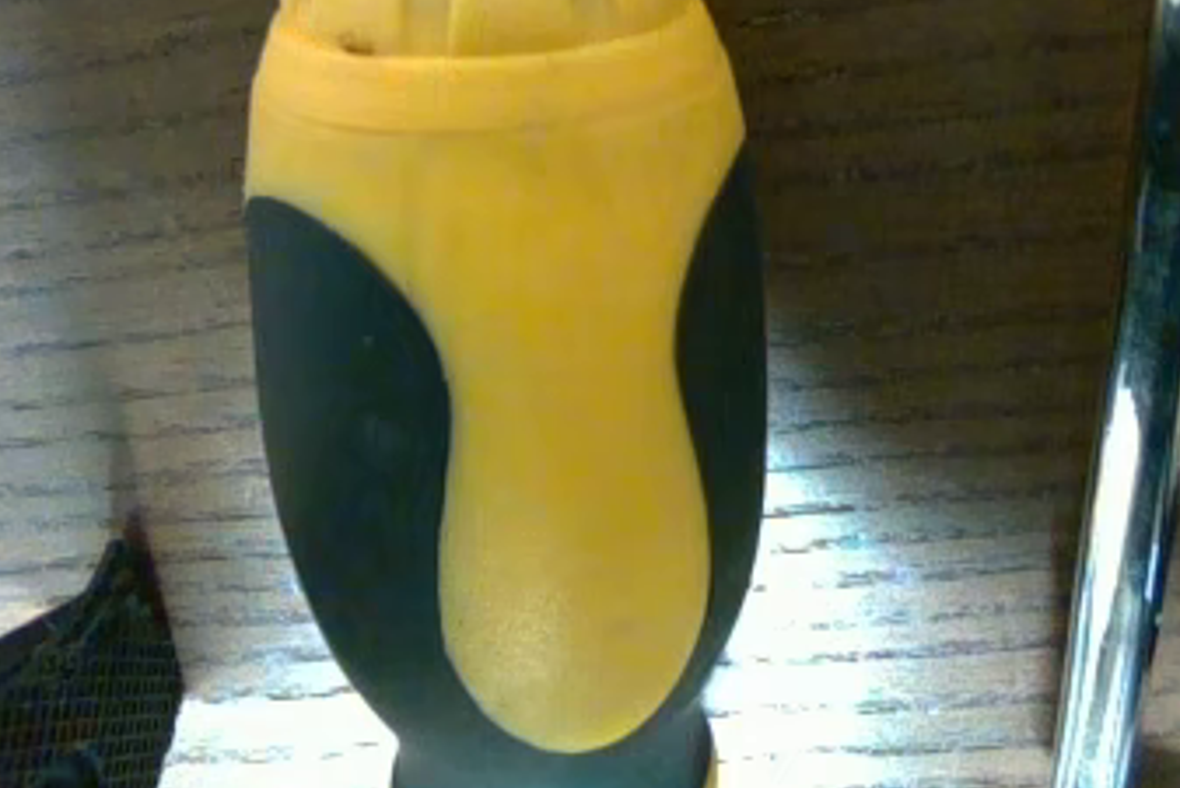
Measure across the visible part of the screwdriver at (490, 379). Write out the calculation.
True size ≈ 2.7 cm
Opposite edges: (261, 395), (764, 362)
Size in pixels = √((764 - 261)² + (395 - 362)²) = 504 px
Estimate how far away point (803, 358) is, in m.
0.09
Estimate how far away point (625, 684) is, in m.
0.06
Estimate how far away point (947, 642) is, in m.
0.10
